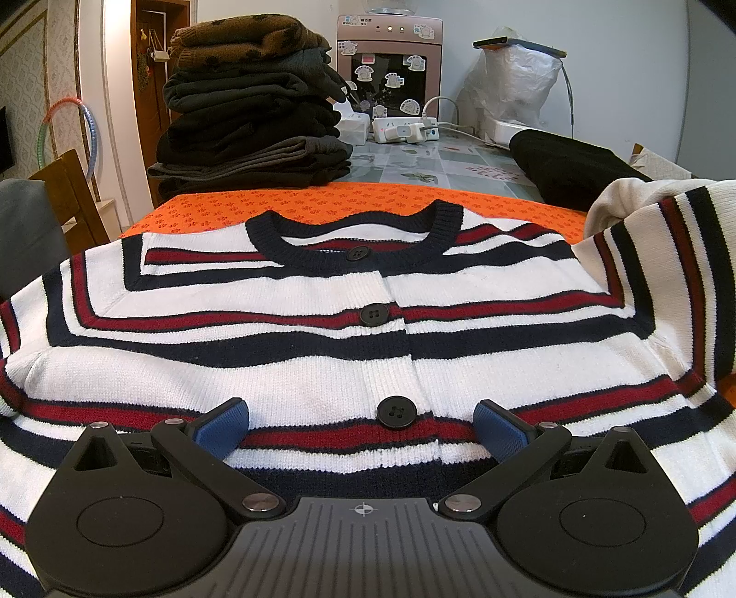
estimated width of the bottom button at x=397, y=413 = 2 cm.
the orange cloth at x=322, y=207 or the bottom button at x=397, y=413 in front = The bottom button.
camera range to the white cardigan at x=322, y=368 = 17 cm.
